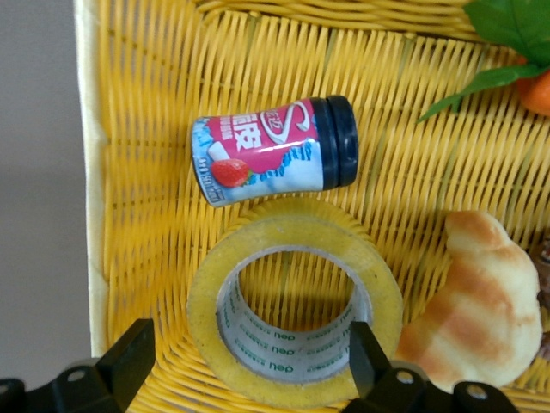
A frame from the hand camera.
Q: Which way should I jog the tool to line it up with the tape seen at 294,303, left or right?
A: right
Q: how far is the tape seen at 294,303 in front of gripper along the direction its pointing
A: 0.061 meters ahead.
